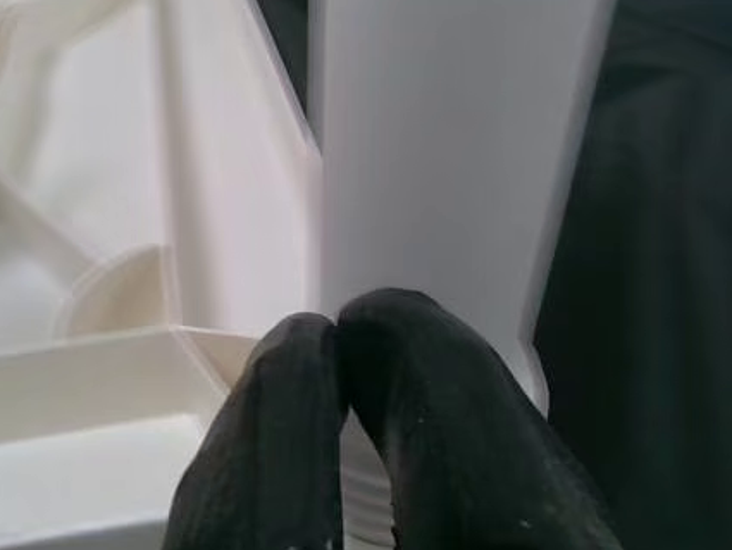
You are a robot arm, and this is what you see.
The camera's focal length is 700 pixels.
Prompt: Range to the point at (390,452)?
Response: About 78 mm.

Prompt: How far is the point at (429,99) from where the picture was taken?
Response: About 90 mm.

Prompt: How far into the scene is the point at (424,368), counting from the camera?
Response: About 74 mm.

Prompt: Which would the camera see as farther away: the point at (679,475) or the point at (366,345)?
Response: The point at (679,475).

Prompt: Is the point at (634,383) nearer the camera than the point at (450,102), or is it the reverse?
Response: The point at (450,102).

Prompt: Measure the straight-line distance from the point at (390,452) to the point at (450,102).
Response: About 45 mm.

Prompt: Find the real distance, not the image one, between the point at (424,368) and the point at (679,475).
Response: About 150 mm.

